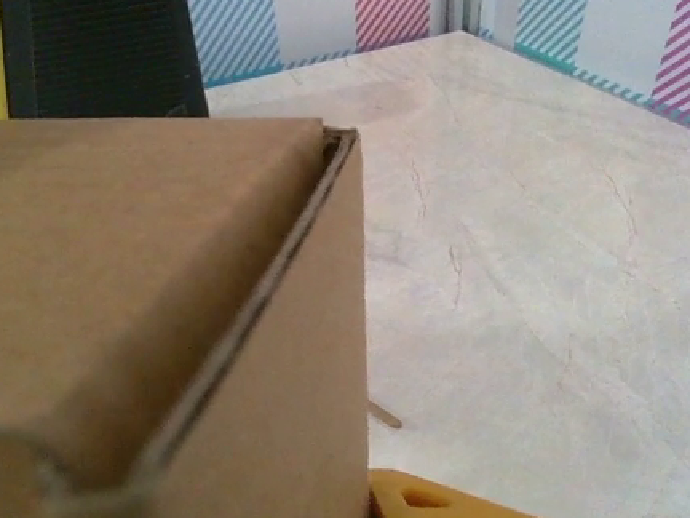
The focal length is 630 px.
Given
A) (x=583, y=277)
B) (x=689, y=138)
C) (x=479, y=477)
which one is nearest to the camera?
(x=479, y=477)

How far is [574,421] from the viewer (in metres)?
0.25

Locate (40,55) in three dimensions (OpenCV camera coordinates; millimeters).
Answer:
(-193, -129, 380)

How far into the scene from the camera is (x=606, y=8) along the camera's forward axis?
1.745 feet

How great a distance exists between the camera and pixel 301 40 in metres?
0.65

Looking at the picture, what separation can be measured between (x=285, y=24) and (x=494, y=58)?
0.688 feet

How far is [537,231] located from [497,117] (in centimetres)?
15.2

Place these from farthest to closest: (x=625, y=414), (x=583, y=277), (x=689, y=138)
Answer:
(x=689, y=138), (x=583, y=277), (x=625, y=414)

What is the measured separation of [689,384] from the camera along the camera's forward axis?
264 mm

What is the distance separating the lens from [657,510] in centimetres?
22.0

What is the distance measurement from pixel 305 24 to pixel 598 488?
1.783 feet

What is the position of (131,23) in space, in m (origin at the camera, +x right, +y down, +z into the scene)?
(-0.135, -0.149, 0.385)

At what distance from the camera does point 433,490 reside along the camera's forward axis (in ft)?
0.27

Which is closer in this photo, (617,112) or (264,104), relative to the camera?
(617,112)

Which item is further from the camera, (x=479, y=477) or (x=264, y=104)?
(x=264, y=104)

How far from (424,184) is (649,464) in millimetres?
219

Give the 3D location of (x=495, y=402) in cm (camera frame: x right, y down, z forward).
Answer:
(6.0, 5.8, 26.0)

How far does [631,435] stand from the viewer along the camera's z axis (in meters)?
0.24

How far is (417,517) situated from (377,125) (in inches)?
16.87

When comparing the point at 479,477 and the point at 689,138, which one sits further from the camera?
the point at 689,138

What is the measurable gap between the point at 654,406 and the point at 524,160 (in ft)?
0.68

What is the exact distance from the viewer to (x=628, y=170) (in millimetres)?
406

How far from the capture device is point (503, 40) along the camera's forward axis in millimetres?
659
